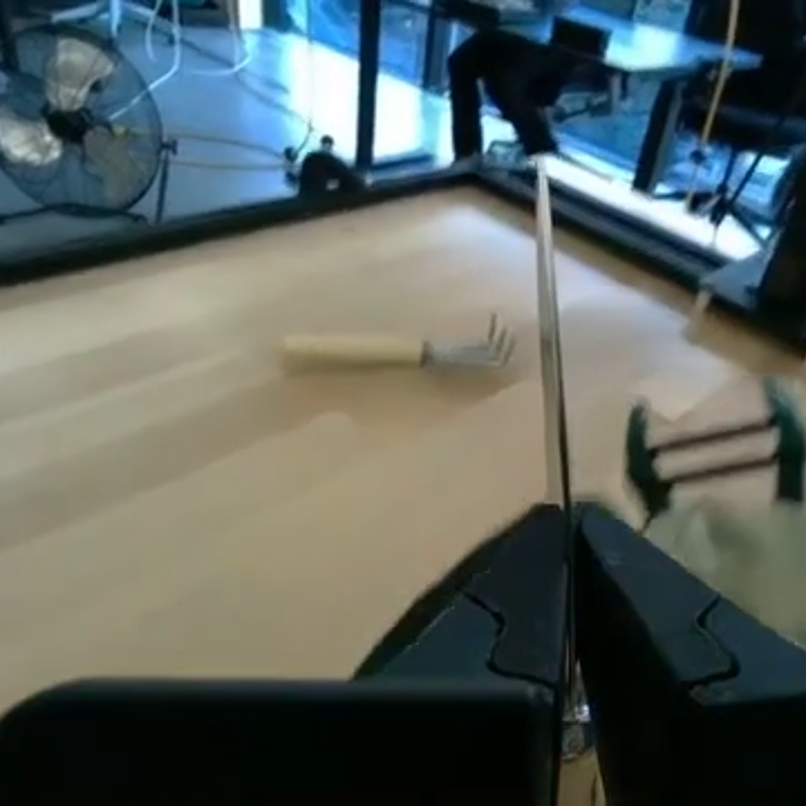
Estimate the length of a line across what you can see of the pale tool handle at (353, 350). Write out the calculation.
True size ≈ 9.4 cm
Opposite edges: (283, 350), (424, 350)
Apparent size = 424 - 283 = 141 px
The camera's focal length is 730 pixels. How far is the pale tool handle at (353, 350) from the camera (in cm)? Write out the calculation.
Depth = focal length * true size / apparent size = 730 * 9.4 / 141 = 48.7 cm
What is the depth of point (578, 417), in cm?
48.8
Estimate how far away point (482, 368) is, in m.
0.519
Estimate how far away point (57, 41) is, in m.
2.410
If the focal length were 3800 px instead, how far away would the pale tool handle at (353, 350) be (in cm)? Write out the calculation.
Depth = focal length * true size / apparent size = 3800 * 9.4 / 141 = 253.3 cm
